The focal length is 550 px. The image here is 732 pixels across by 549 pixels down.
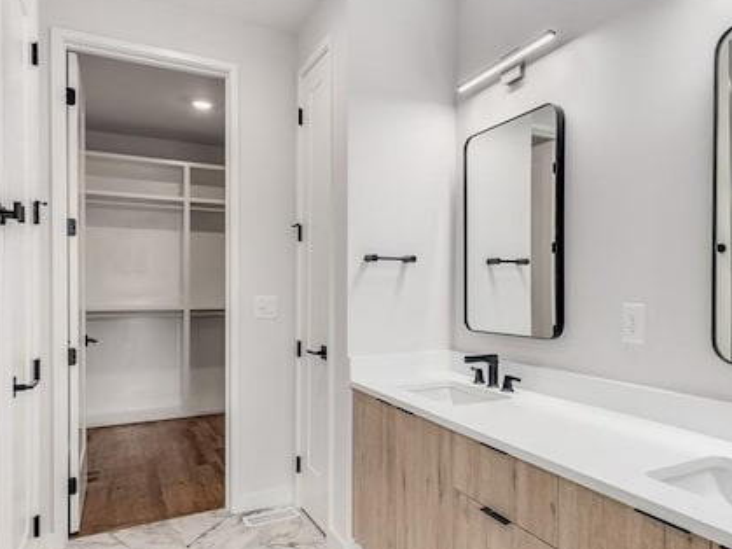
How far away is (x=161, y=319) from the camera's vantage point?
5.19 metres

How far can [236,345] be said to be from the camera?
3.08 meters

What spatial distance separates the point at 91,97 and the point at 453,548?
4.12 meters

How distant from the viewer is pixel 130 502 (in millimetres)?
3200

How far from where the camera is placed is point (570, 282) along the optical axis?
2.00 m

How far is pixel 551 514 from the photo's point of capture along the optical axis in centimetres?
128

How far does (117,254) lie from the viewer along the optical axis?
497 centimetres

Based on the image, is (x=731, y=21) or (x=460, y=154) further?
(x=460, y=154)

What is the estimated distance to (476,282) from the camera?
2.55 metres

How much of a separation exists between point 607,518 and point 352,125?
1.94m

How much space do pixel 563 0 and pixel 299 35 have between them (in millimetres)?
1649

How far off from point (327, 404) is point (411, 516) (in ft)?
2.79

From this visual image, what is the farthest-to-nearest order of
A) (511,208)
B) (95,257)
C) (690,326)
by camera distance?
(95,257)
(511,208)
(690,326)

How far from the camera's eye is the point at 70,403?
2.80 meters

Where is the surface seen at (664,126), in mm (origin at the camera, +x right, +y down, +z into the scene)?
(938, -461, 1665)

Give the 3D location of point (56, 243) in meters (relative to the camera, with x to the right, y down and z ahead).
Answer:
(-1.47, -0.14, 2.76)

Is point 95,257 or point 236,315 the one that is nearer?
point 236,315

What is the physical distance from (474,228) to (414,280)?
0.38 m

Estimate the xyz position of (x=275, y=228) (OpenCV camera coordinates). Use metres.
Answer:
(-0.51, -0.26, 3.19)

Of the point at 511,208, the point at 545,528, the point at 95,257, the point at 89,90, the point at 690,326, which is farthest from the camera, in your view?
the point at 95,257

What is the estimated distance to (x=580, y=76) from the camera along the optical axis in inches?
78.8

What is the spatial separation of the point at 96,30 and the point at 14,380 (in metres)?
1.82

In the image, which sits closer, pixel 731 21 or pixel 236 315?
pixel 731 21
